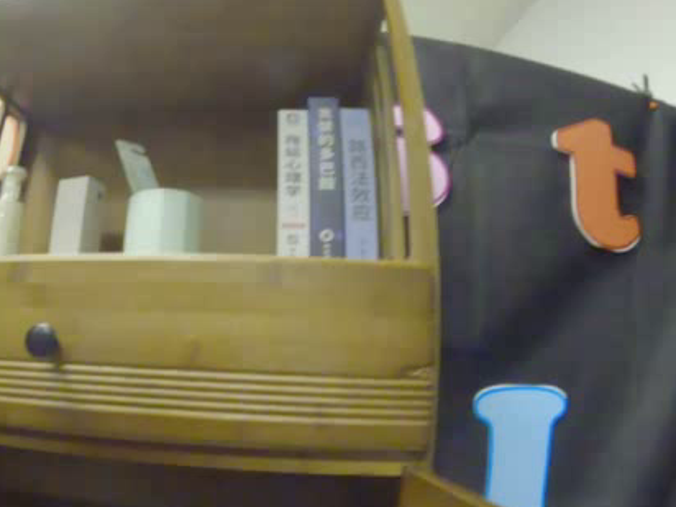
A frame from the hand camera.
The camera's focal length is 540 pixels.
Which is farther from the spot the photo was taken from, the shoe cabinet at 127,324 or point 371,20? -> point 371,20
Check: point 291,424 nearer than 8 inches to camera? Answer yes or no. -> no
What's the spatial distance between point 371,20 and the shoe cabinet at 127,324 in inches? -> around 18.4 inches
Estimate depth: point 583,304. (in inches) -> around 30.9 inches
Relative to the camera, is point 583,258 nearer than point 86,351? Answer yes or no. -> no
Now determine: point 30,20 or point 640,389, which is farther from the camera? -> point 640,389
